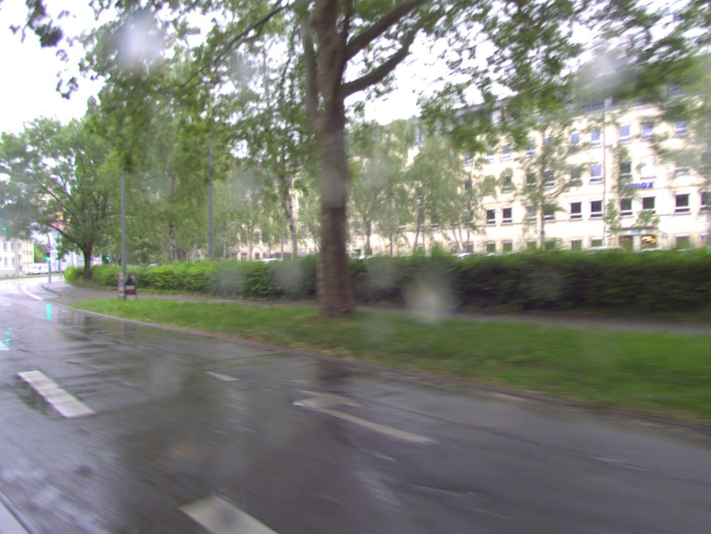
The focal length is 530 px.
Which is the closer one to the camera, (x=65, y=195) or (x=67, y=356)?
(x=67, y=356)

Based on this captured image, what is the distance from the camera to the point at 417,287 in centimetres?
1629

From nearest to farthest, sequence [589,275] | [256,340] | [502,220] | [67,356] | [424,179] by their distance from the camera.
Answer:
[67,356]
[256,340]
[589,275]
[424,179]
[502,220]

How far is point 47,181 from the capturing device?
123 ft

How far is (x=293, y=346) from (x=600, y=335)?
574cm

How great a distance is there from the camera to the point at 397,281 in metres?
17.0

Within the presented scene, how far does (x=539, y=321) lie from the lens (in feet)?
41.4

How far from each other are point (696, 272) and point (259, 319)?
10305 mm

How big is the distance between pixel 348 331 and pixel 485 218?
1653 inches

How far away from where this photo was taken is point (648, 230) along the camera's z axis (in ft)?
141

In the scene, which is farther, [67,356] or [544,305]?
[544,305]

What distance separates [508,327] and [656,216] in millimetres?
47945

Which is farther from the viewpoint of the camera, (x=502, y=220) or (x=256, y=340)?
(x=502, y=220)

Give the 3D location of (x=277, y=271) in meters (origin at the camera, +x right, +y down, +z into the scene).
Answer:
(-3.01, 0.18, 21.06)

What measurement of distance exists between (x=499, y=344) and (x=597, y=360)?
2.00 metres

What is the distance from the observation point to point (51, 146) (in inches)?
1451

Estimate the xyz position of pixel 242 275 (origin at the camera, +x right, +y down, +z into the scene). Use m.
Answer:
(-4.78, 0.36, 23.10)

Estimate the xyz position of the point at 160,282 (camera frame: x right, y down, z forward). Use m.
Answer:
(-10.34, 0.80, 28.90)

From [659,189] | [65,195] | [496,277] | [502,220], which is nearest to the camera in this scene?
[496,277]

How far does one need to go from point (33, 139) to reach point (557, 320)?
38.2m

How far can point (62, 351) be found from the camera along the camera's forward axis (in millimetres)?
10709

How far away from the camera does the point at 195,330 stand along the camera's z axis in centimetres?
1363

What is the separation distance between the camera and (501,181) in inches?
1983
